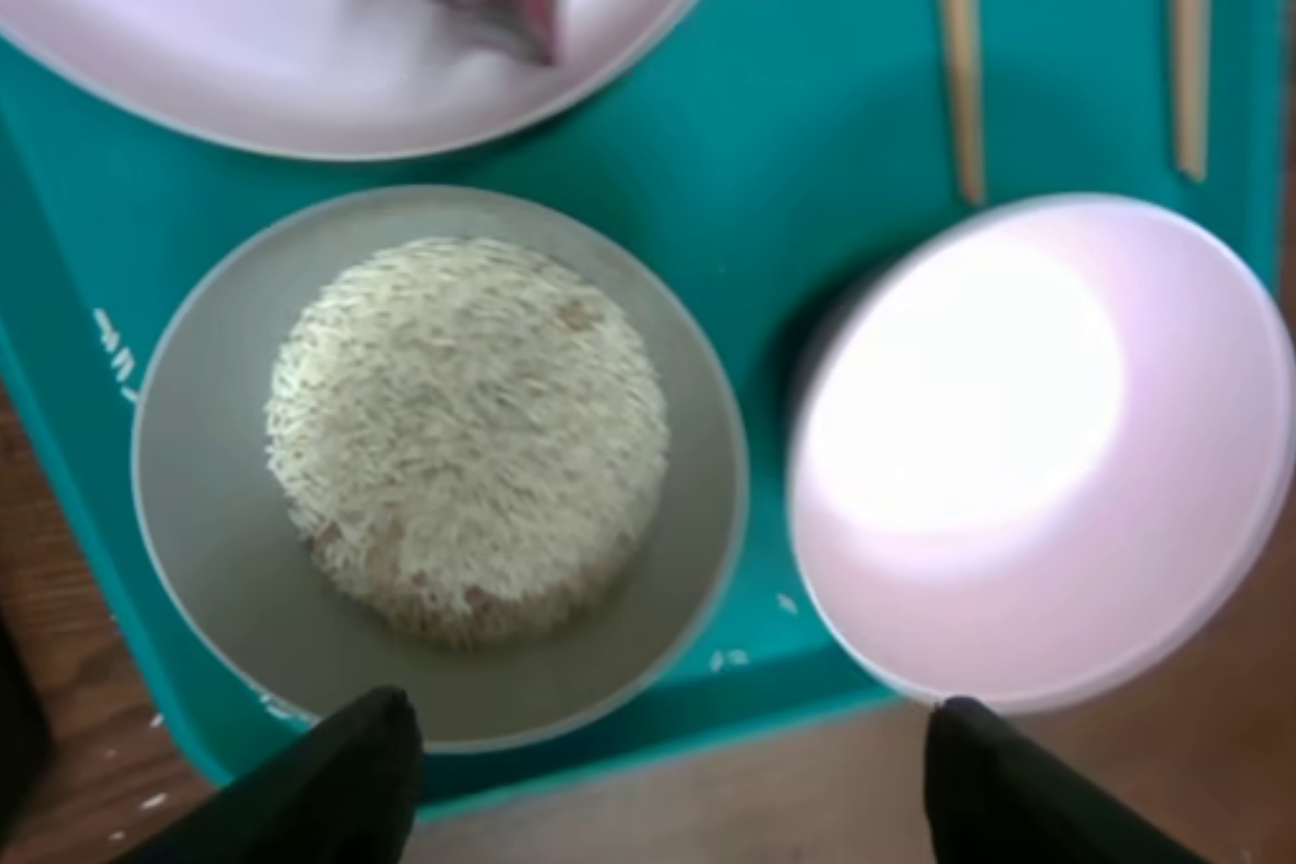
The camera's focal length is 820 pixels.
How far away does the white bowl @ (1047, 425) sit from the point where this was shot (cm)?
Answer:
21.7 cm
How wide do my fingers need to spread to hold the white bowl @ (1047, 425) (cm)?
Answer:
11.8 cm
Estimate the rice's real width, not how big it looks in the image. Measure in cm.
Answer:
9.4 cm
